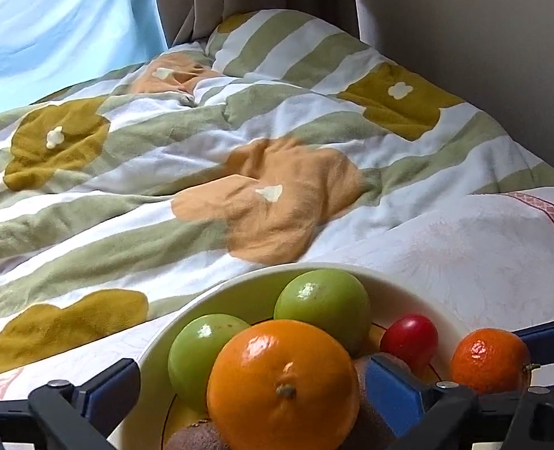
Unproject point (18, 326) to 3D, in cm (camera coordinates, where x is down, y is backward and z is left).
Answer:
(13.6, -49.6, 36.4)

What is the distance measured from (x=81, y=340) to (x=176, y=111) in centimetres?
44.0

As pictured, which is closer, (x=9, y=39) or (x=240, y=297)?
(x=240, y=297)

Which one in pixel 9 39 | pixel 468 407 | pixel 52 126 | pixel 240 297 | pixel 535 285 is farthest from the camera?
pixel 9 39

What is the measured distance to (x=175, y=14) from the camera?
3.522ft

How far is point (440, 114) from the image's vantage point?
0.696 meters

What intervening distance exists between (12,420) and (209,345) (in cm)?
11.9

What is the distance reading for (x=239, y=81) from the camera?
2.773ft

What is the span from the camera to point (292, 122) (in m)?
0.716

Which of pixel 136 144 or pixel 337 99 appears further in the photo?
pixel 337 99

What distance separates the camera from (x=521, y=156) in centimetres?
58.8

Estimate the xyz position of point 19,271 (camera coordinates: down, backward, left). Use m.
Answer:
(0.066, -0.570, 0.408)

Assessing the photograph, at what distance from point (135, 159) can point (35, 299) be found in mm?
288

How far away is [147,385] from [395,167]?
1.771 ft

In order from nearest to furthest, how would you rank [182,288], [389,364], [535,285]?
[389,364] < [535,285] < [182,288]

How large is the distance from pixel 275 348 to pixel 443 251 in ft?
0.634

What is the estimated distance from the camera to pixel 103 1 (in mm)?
1106

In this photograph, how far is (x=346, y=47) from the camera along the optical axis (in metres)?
0.900

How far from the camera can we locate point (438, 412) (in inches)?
3.28

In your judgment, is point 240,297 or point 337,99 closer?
point 240,297

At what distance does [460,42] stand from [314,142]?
57.8cm

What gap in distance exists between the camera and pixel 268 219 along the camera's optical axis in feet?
1.900

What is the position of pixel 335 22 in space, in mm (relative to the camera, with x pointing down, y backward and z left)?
(-673, -1261, -200)
